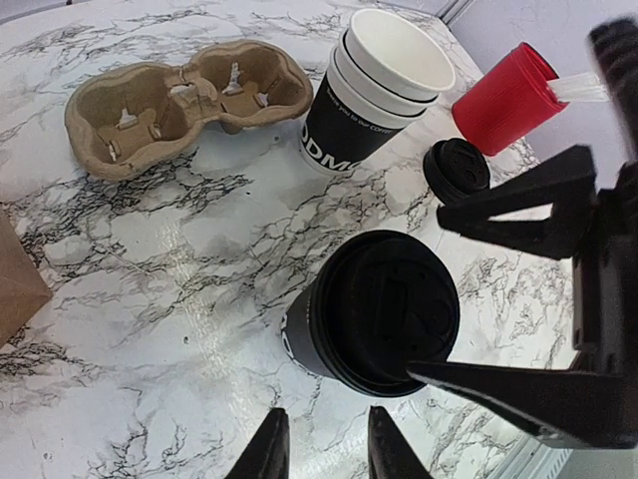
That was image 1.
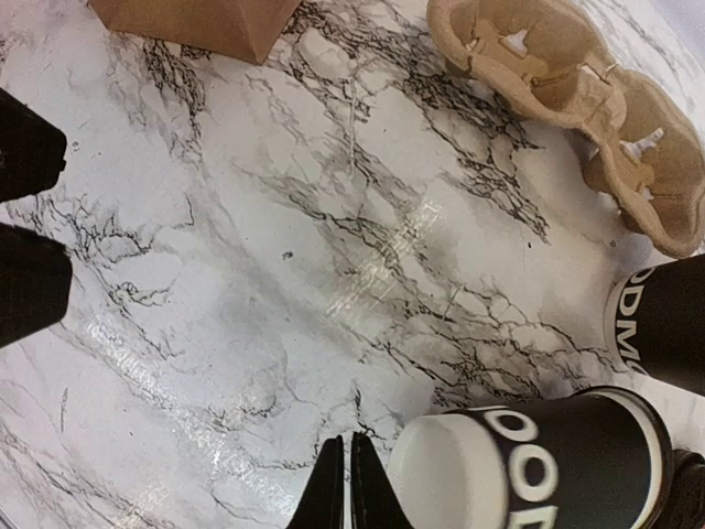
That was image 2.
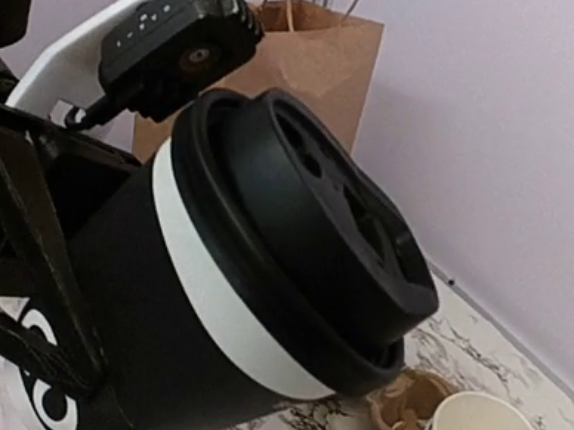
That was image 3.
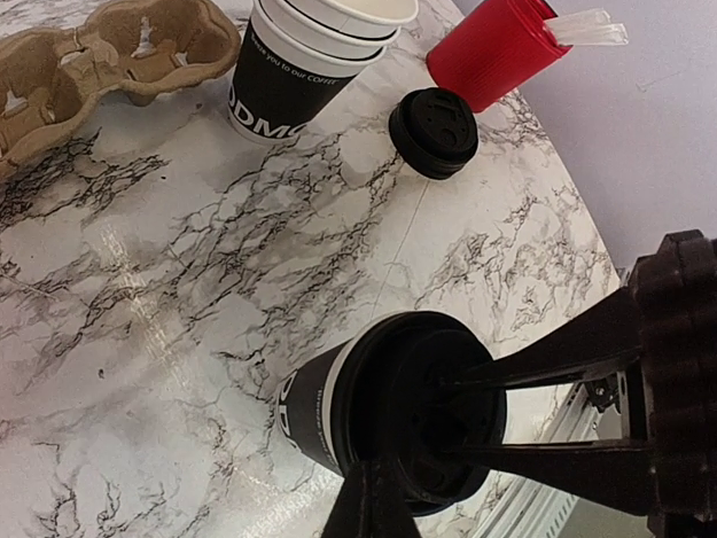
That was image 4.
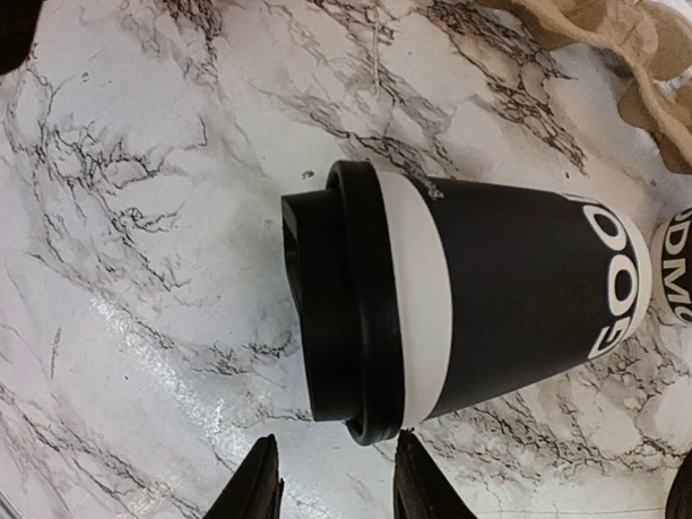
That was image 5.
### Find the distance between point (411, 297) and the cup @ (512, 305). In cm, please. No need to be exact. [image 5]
roughly 3 cm

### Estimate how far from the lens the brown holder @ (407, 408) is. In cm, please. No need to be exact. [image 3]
roughly 48 cm

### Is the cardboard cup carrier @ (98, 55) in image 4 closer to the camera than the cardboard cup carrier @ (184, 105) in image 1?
yes

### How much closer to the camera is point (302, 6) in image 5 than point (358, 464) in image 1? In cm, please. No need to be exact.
6 cm

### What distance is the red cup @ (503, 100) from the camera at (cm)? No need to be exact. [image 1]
roughly 38 cm

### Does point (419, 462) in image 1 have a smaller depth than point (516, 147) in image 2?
yes

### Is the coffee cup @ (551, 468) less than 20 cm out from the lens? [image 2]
yes

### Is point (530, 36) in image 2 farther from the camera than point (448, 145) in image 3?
no

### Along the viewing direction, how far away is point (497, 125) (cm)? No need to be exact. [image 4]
roughly 47 cm

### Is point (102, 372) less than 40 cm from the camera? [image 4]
yes

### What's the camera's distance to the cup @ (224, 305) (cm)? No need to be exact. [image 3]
roughly 10 cm

